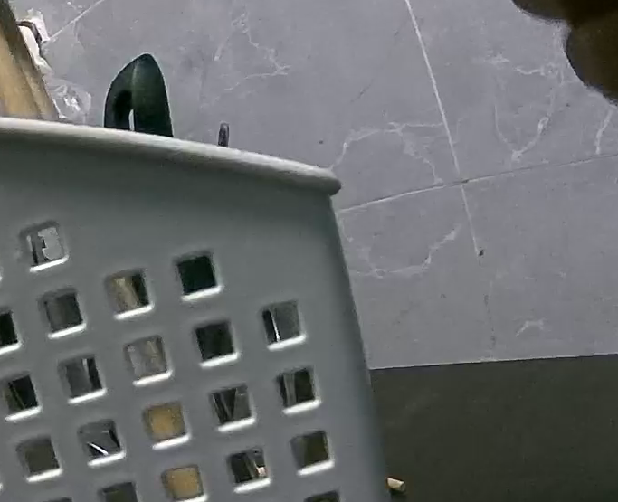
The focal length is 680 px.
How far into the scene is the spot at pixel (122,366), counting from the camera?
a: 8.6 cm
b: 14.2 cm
a: 8.6 cm
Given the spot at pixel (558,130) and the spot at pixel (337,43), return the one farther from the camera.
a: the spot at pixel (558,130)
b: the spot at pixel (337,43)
b: the spot at pixel (337,43)
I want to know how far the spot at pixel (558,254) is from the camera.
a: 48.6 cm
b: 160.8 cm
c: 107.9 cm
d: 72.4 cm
a: 48.6 cm
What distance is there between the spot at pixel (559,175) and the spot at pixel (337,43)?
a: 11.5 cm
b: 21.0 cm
b: 21.0 cm
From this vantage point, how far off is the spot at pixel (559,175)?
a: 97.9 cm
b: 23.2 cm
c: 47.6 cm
c: 47.6 cm
